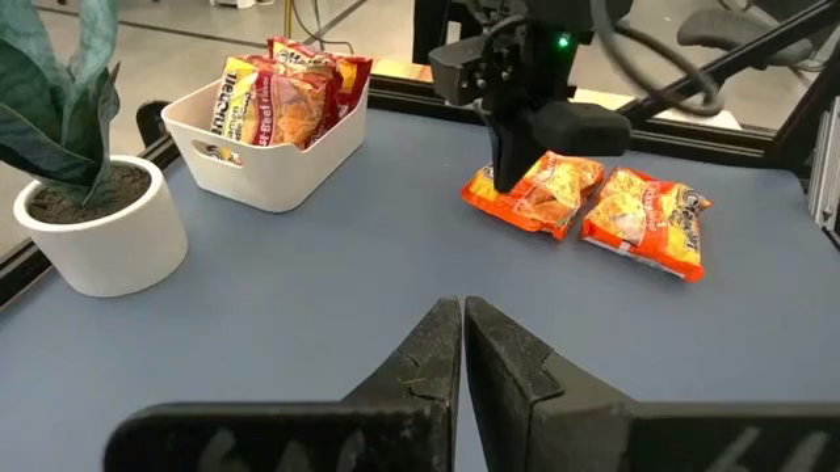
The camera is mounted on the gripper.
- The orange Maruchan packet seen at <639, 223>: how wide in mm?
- Approximately 98 mm.
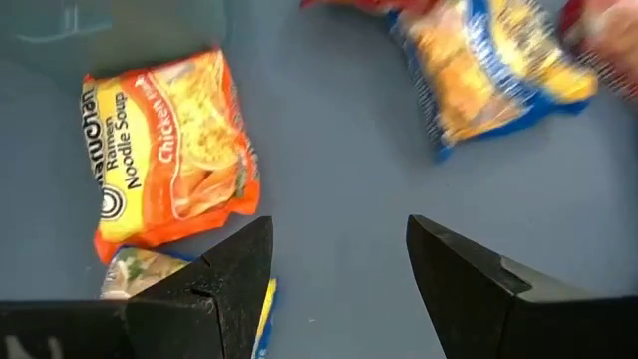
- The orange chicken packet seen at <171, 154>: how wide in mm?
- Approximately 104 mm.
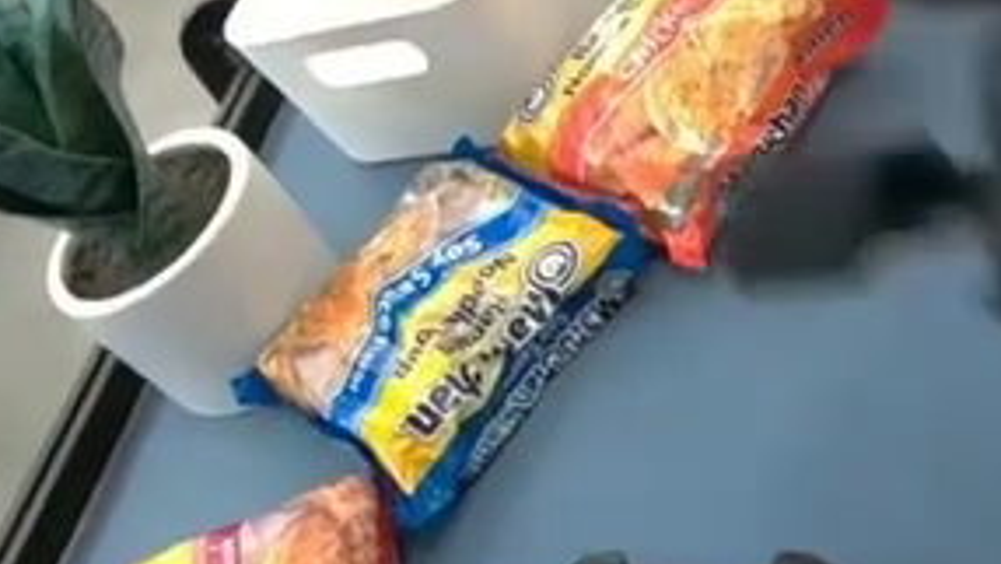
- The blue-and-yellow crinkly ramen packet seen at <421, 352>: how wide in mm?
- Approximately 113 mm.
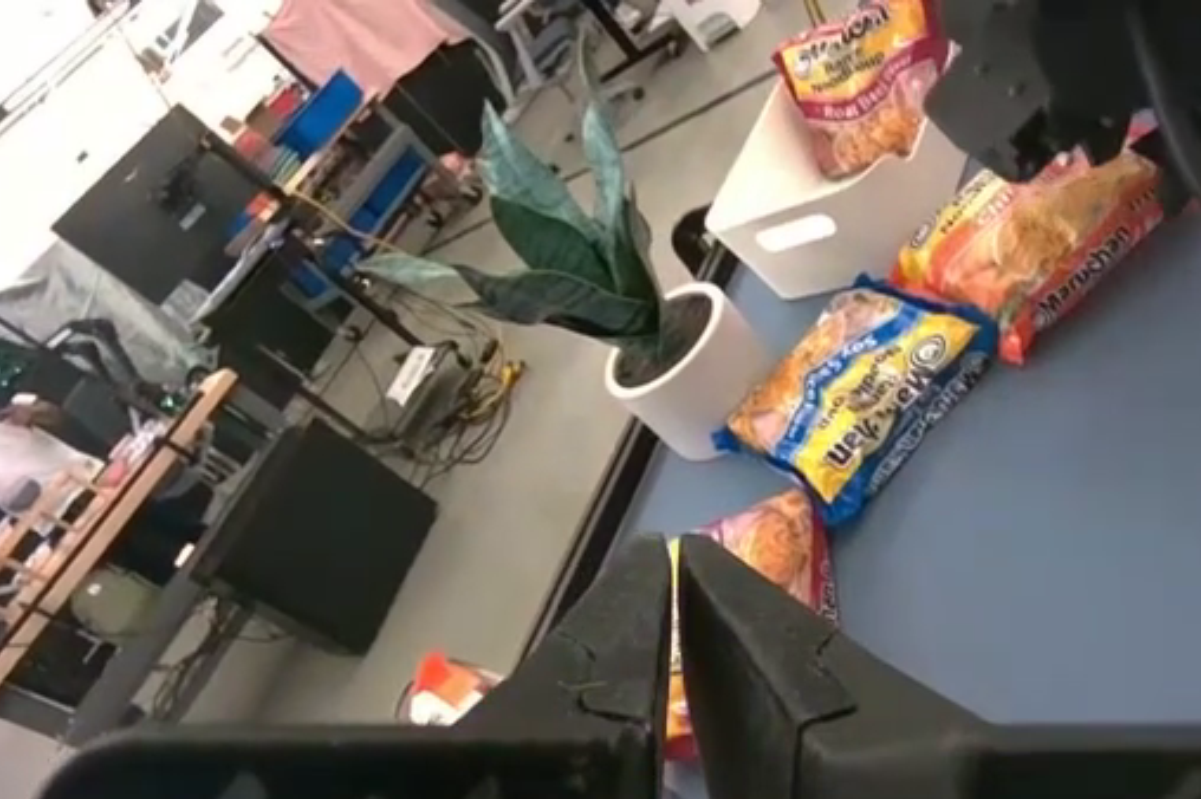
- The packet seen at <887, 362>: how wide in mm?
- Approximately 120 mm.
